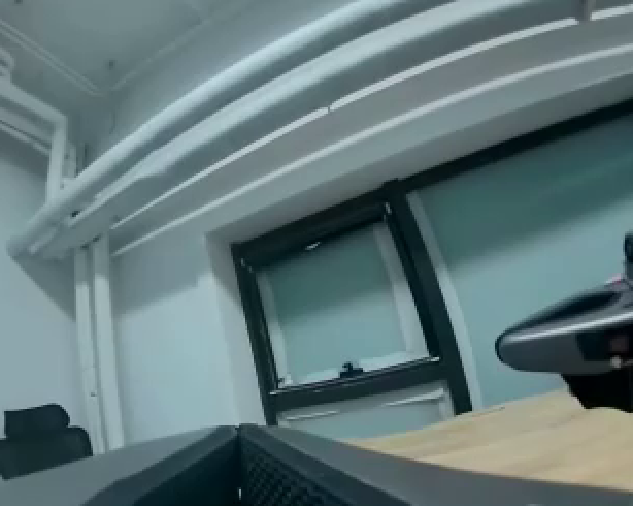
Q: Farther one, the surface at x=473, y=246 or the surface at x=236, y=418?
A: the surface at x=473, y=246
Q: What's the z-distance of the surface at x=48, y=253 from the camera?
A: about 1.44m
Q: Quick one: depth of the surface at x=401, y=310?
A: about 1.51m
